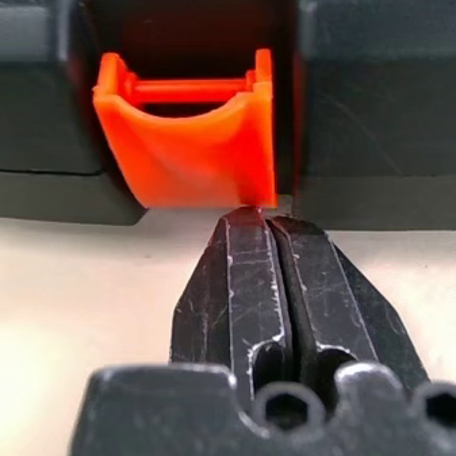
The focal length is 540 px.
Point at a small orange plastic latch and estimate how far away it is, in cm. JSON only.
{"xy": [192, 141], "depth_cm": 7.3}
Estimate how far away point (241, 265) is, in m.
0.074
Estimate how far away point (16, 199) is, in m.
0.109
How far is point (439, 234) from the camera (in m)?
0.118
